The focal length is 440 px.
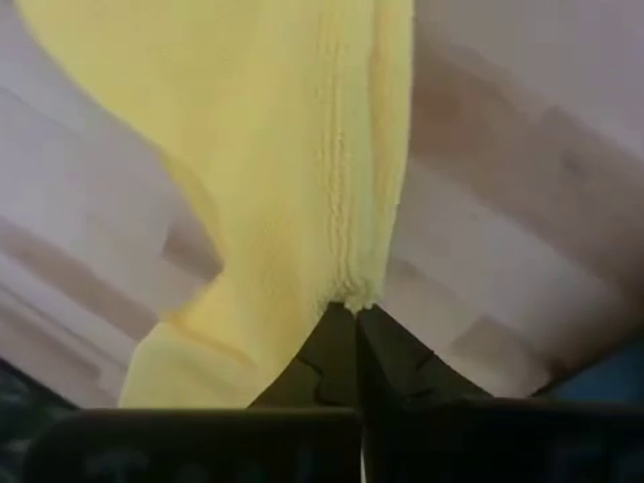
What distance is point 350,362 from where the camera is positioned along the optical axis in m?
0.076

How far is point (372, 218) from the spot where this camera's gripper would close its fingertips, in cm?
2.9

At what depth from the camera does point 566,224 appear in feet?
0.576

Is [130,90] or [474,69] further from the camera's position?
[130,90]

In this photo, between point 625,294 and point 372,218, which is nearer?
point 372,218

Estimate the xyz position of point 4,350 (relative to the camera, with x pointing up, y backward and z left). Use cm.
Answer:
(-9.8, -37.2, 28.3)

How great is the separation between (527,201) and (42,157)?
0.251 meters

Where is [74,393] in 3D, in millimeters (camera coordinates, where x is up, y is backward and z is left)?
(-134, -371, 218)

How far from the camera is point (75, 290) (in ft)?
0.962

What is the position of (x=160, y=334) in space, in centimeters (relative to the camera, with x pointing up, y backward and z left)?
(-4.2, -19.0, 7.2)

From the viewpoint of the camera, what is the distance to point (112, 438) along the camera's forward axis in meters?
0.034

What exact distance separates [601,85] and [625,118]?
0.048 ft

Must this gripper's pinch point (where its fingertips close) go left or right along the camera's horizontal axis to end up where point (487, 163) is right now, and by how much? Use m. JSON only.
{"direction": "right", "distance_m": 0.059}

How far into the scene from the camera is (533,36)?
0.147 meters

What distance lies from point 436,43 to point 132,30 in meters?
0.125

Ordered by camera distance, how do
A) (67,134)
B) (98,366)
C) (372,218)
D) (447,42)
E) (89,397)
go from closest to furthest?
(372,218) → (447,42) → (67,134) → (98,366) → (89,397)

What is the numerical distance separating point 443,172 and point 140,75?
13.7 centimetres

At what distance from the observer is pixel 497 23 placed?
0.148 meters

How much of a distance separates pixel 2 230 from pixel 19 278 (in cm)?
4.1

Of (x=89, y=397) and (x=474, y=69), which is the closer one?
(x=474, y=69)

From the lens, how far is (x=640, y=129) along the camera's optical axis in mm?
152

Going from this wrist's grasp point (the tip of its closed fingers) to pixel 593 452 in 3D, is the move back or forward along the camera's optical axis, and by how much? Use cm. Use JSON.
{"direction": "back", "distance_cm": 7.3}

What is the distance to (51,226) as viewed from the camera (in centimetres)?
26.6

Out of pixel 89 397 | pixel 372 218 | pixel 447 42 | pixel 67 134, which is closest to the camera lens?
pixel 372 218

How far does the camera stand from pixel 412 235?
198mm

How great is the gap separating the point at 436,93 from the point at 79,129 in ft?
0.587

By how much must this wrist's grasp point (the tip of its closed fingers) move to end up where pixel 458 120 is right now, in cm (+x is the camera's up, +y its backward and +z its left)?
(6.5, -5.8, -4.6)
